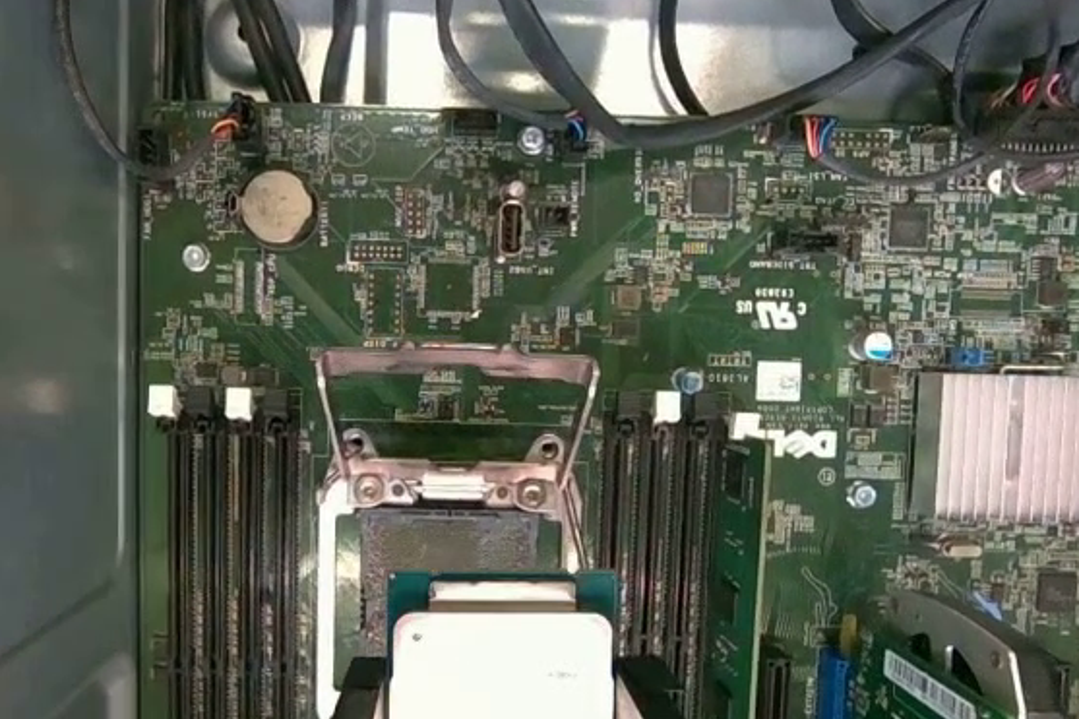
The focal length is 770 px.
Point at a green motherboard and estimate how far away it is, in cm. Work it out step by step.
Position in the image: (758, 299)
Opposite edges: (144, 432), (911, 445)
Span in pixels = sqrt((911 - 144)^2 + (445 - 432)^2) = 767 px
True span ≈ 22.7 cm
Distance = focal length * true span / span in pixels = 770 * 22.7 / 767 = 22.8 cm
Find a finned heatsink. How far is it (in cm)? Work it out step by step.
Position in the image: (994, 435)
Opposite edges: (994, 375), (994, 522)
Span in pixels = 522 - 375 = 147 px
True span ≈ 4.2 cm
Distance = focal length * true span / span in pixels = 770 * 4.2 / 147 = 22.0 cm
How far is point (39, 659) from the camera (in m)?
0.178
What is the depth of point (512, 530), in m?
0.222
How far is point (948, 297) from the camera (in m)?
0.225
